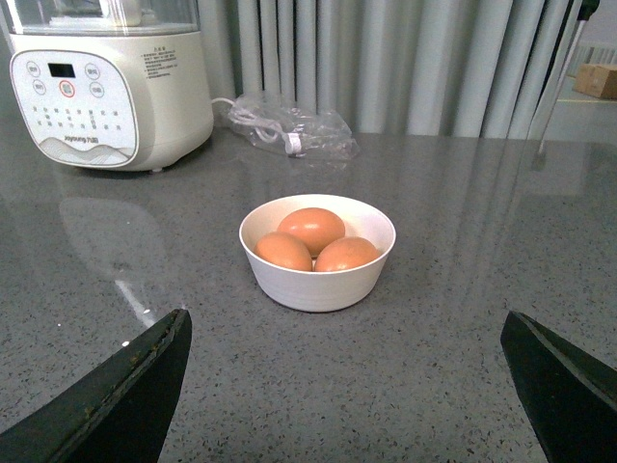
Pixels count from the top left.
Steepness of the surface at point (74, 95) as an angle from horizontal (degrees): 90
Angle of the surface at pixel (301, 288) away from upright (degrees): 16
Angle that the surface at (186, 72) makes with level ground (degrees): 89
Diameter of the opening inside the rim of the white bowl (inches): 4.4
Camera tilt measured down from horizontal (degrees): 30
